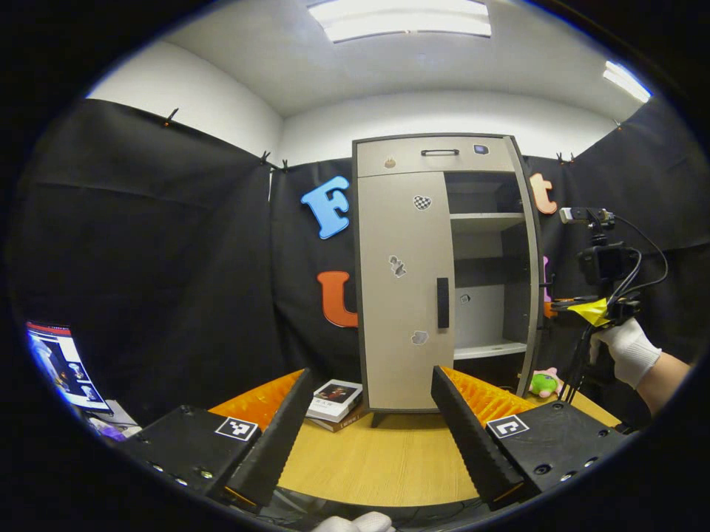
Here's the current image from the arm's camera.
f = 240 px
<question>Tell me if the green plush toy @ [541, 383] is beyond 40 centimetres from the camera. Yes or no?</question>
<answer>Yes.</answer>
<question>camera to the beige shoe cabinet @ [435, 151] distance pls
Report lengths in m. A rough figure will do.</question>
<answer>About 0.60 metres.</answer>
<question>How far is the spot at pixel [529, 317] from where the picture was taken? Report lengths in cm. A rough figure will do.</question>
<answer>About 55 centimetres.</answer>
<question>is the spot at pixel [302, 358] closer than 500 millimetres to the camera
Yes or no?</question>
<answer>No.</answer>
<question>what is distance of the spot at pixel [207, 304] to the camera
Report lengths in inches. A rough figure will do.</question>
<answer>About 33 inches.</answer>
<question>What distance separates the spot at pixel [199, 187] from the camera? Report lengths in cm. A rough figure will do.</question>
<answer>About 80 centimetres.</answer>
